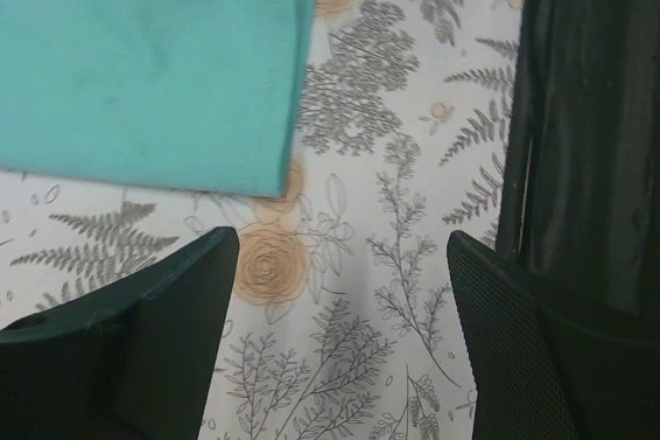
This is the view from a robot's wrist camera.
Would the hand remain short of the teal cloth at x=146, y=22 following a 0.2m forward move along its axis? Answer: no
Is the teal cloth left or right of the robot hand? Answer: Easy: left.
